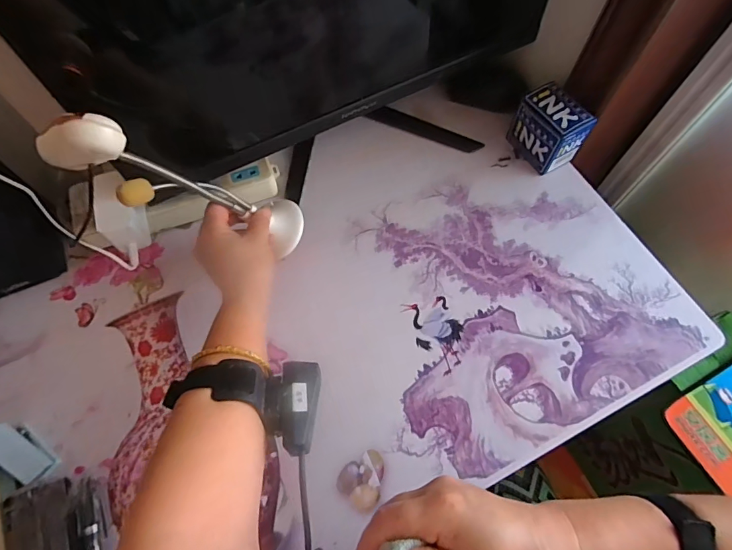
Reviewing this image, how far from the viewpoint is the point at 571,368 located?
438mm

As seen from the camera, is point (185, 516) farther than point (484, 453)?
No

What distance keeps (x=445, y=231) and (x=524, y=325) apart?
13.9 cm

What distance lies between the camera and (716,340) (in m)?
0.441

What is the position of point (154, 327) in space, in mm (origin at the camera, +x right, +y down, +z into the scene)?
(-232, 57, 468)

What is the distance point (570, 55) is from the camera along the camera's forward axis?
1.568 feet

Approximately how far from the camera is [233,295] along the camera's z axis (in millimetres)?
381

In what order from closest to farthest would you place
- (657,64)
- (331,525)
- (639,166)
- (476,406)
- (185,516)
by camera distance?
(185,516), (331,525), (476,406), (657,64), (639,166)

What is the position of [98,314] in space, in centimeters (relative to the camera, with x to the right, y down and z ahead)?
(-29.8, 4.4, 47.5)

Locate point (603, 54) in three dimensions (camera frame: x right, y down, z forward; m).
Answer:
(0.244, -0.227, 0.439)

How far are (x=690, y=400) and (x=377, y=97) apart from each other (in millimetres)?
492

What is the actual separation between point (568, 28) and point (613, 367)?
1.206 feet

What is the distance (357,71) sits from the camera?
62.2 centimetres

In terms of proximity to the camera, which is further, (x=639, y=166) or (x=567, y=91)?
(x=639, y=166)

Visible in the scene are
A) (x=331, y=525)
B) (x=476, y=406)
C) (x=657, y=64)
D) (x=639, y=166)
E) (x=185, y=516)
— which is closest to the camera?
(x=185, y=516)

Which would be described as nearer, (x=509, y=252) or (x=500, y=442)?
(x=500, y=442)

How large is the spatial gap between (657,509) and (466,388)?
0.183 m

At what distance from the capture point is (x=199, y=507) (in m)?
0.249

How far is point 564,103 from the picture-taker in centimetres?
48.3

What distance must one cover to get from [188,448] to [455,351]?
0.897ft

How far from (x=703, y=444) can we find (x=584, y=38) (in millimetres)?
460

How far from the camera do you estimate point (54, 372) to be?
449 mm

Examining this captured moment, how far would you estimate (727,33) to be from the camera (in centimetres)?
43.0
